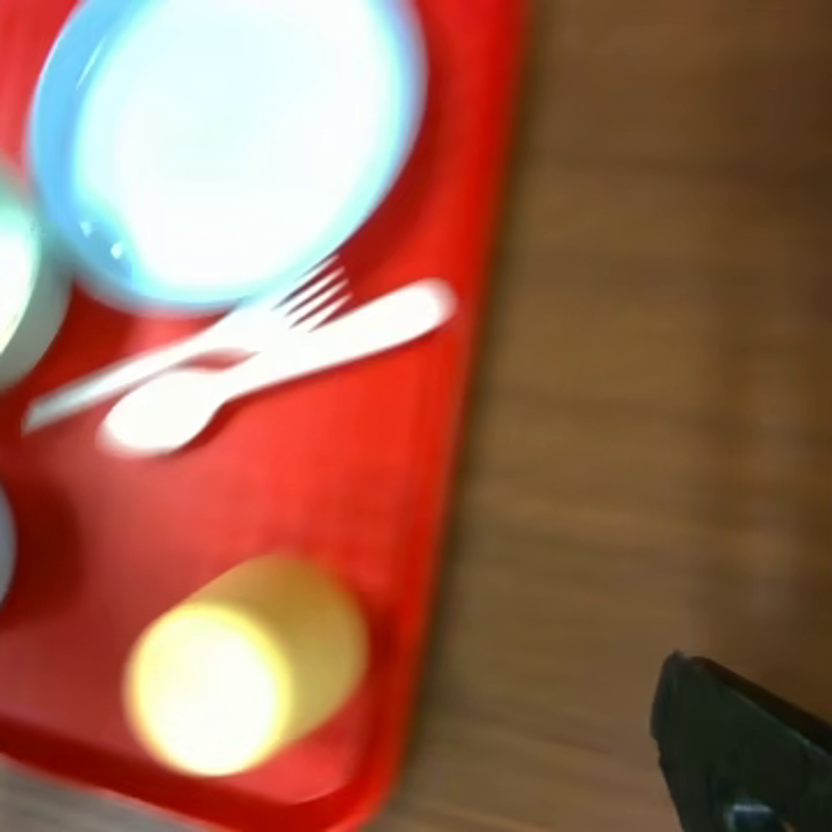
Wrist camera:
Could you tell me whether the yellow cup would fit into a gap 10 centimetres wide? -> Yes.
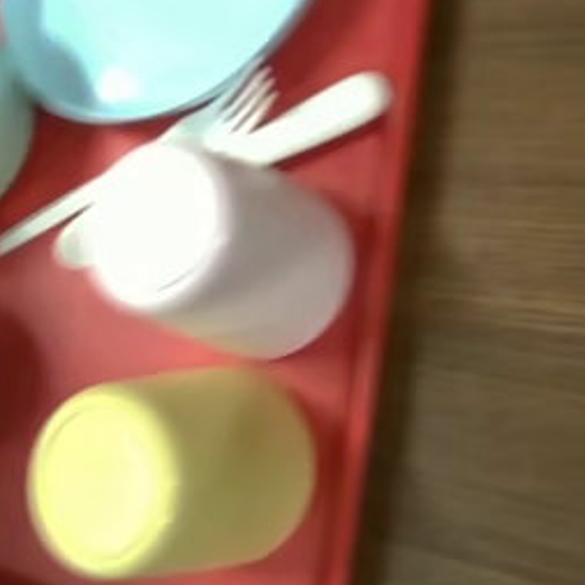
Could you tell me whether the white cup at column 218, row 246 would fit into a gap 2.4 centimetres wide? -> No.
